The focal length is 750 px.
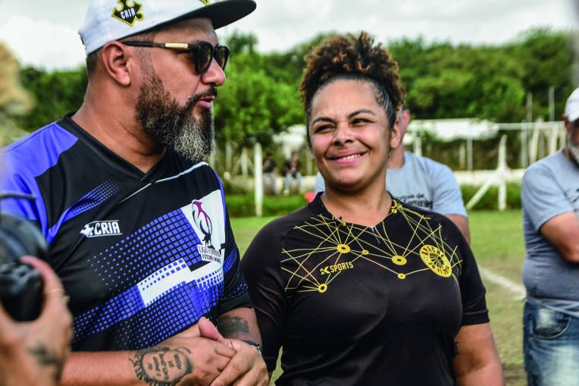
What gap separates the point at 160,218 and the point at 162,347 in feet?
1.55

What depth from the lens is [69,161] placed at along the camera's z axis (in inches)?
101

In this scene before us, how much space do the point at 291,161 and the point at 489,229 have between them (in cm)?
2090

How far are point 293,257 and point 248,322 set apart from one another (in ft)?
1.14

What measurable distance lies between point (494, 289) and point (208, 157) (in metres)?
8.96

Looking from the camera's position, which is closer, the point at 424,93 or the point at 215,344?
the point at 215,344

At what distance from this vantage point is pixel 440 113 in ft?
211

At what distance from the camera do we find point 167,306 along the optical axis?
258 cm

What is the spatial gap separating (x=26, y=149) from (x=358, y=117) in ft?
5.08

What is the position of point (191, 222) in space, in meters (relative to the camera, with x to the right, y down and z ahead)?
(-0.37, 0.11, 2.80)

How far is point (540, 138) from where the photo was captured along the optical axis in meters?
42.6

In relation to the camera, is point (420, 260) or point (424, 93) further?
point (424, 93)

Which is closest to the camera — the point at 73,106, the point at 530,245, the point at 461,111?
the point at 530,245

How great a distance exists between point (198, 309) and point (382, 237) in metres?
0.90

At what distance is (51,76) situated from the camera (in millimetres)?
42909

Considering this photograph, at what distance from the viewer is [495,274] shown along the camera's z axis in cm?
1244

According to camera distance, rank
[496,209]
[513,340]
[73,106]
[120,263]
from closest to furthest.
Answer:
[120,263]
[513,340]
[496,209]
[73,106]

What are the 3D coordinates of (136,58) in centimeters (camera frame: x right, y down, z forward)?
(-60, -53, 294)

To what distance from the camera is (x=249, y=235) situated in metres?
18.5

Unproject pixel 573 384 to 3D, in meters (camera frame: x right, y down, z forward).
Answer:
(1.65, 1.11, 4.40)

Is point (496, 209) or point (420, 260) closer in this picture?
point (420, 260)

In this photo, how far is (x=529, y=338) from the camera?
468 cm

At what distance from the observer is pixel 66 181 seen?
2.51 metres
